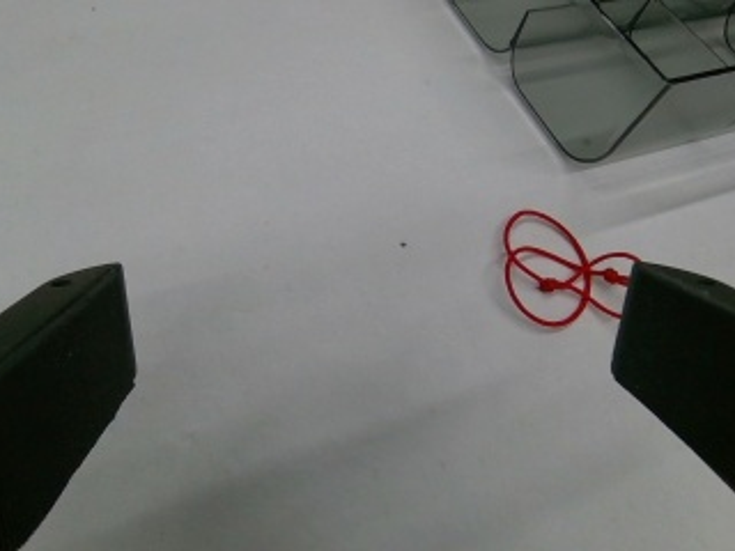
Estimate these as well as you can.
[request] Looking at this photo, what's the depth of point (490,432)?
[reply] 0.135 meters
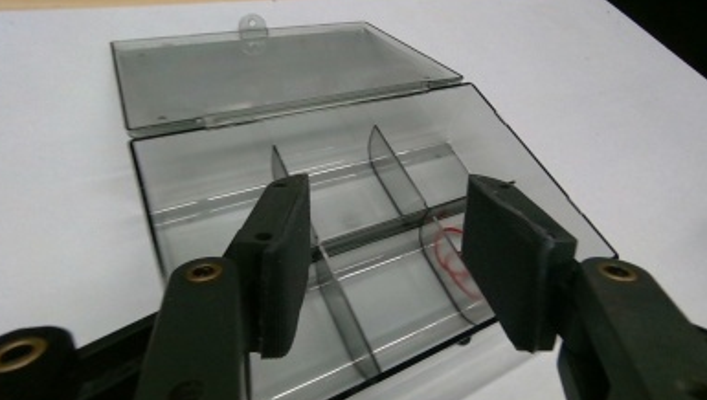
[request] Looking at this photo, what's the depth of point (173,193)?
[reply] 0.199 meters
